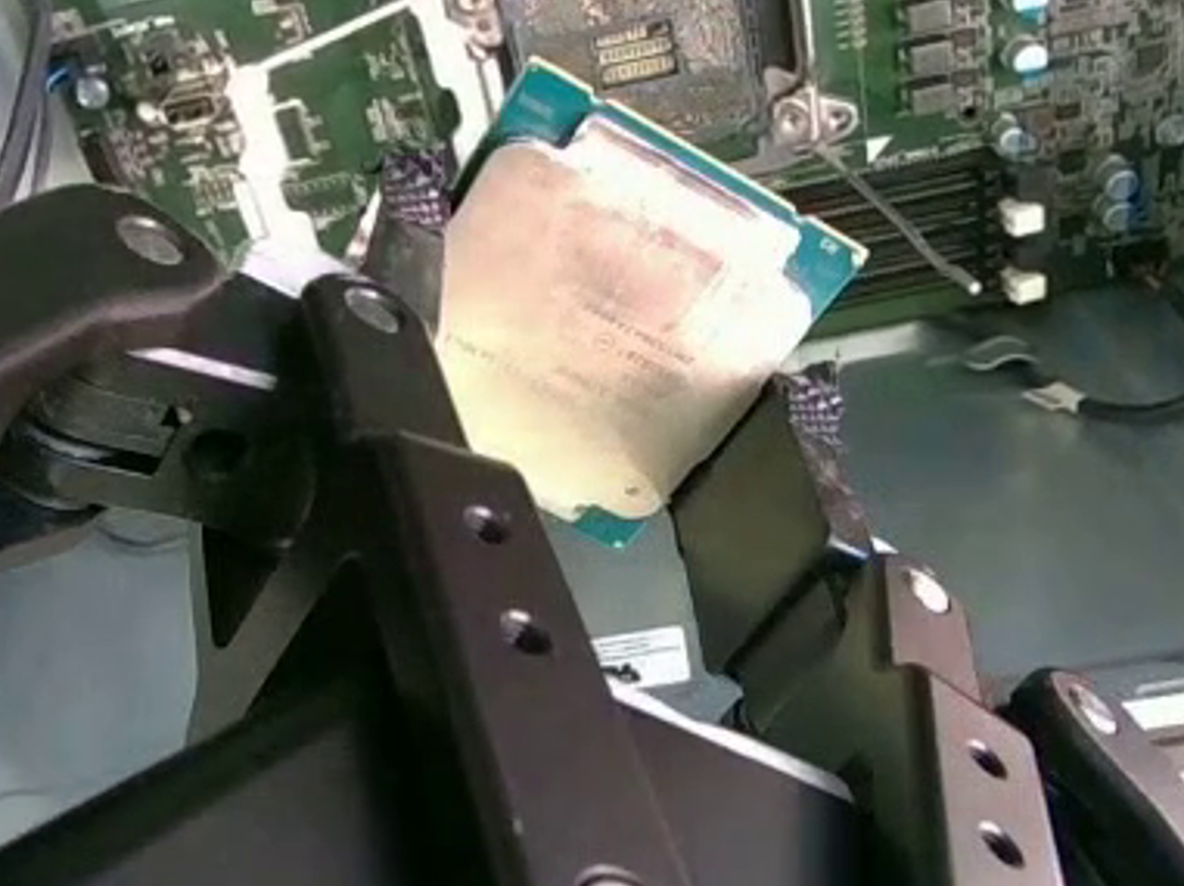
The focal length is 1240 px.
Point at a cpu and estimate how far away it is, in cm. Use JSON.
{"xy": [641, 315], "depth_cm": 14.3}
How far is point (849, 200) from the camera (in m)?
0.32
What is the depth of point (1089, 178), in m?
0.32
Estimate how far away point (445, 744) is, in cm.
6.9
